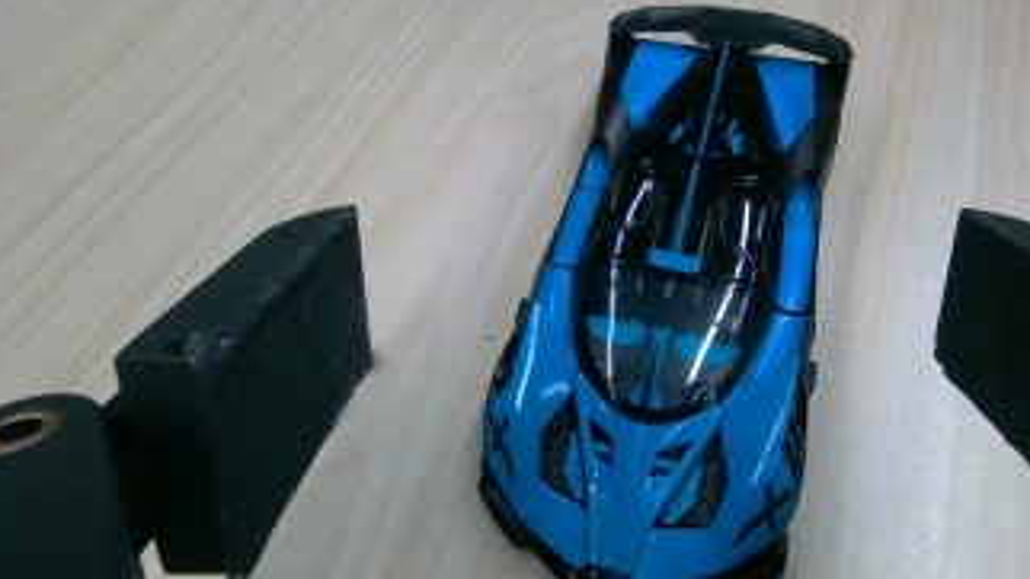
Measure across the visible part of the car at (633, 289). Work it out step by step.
Actual size ≈ 6.5 cm
Edge pixels: (534, 279), (814, 310)
Apparent size = sqrt((814 - 534)^2 + (310 - 279)^2) = 282 px
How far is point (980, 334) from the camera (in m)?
0.086
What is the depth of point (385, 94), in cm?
23.8
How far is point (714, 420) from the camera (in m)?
0.144
